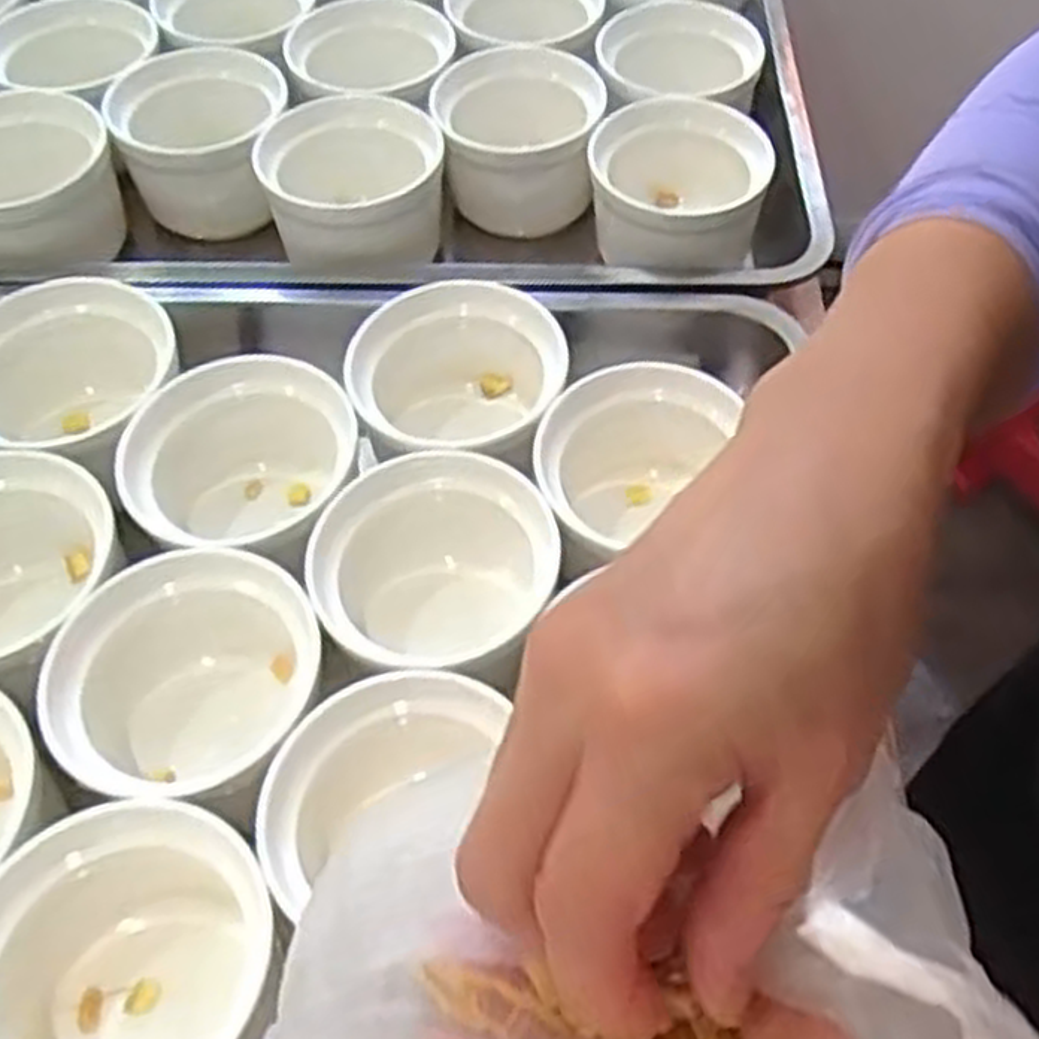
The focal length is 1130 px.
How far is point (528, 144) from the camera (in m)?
0.63
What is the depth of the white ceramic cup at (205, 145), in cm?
65.5
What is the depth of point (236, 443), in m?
0.47
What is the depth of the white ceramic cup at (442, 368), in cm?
53.8
